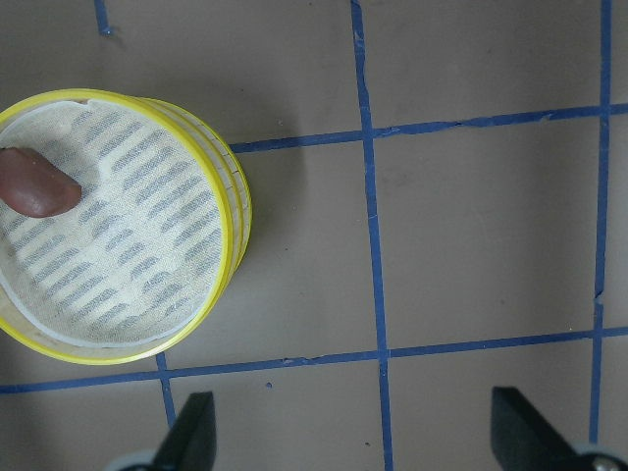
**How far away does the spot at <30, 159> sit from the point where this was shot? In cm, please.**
It's 35.2 cm away.

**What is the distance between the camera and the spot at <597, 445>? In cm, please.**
The spot at <597, 445> sits about 52.7 cm away.

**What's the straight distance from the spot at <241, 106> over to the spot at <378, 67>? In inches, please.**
Best guess: 5.4 in.

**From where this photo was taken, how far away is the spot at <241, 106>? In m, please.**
The spot at <241, 106> sits about 0.450 m away.

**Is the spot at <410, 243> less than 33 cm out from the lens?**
No.

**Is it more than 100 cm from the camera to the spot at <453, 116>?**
No.

